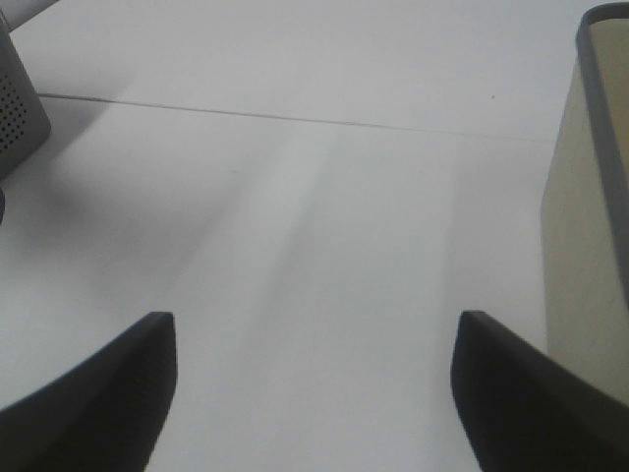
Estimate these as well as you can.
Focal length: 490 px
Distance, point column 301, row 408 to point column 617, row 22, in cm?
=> Around 40.0 centimetres.
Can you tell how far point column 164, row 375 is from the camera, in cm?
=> Estimated at 11.0 centimetres.
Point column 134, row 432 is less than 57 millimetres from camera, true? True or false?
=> False.
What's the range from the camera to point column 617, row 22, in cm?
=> 40.1 centimetres from the camera.
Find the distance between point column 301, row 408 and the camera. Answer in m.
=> 0.384 metres, roughly.
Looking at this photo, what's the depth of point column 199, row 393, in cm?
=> The camera is 39.7 centimetres from point column 199, row 393.
